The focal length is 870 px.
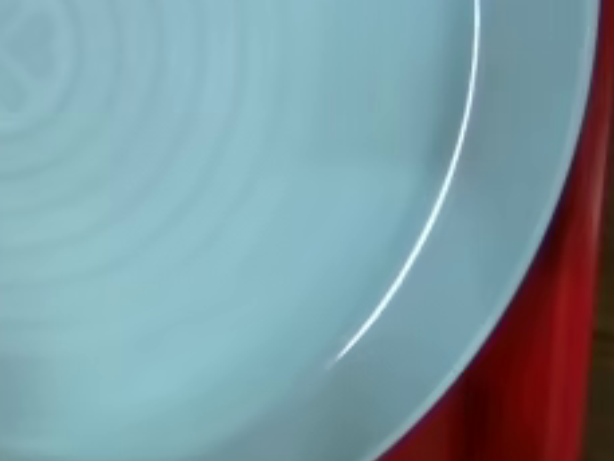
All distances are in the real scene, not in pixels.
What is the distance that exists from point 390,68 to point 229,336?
52 mm

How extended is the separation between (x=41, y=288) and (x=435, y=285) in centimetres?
6.9

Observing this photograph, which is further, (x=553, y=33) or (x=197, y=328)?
(x=197, y=328)

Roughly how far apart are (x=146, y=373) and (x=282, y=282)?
0.030m

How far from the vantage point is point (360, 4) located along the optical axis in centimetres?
14.4

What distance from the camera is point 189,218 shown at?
0.152 m

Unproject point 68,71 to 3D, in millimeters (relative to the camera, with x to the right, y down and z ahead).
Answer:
(-42, -28, 149)

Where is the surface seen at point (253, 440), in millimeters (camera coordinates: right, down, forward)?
(-10, 36, 150)

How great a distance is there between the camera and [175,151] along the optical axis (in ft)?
0.494

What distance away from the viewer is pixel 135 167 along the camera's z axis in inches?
5.97

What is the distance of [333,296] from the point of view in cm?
15.1

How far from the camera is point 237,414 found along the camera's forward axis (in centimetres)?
15.2

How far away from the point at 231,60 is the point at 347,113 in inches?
0.83

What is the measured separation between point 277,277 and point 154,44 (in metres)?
0.045

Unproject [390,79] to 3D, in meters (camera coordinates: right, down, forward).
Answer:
(0.012, -0.024, 0.145)

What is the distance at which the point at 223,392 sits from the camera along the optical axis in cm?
15.2

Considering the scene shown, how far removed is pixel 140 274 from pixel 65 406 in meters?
0.028

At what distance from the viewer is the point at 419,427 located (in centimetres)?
16.0

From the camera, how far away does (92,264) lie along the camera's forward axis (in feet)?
0.508

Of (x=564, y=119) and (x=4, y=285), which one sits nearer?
(x=564, y=119)
